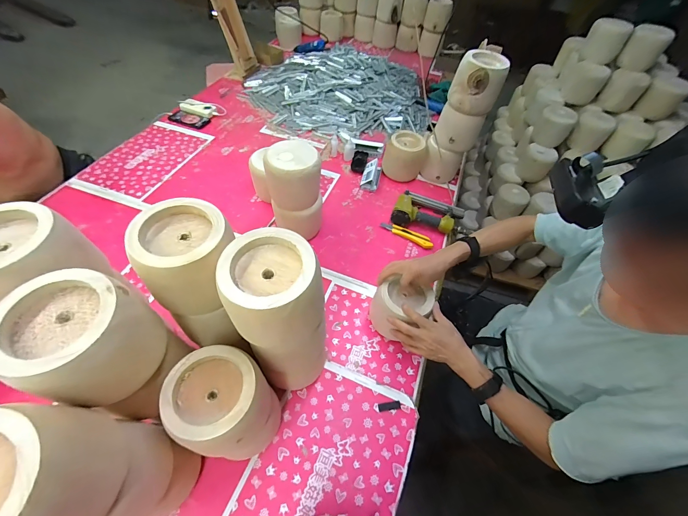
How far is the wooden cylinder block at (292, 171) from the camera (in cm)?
76.8
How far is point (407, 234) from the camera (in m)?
0.923
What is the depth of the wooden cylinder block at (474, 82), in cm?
87.6
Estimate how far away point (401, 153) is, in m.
1.009
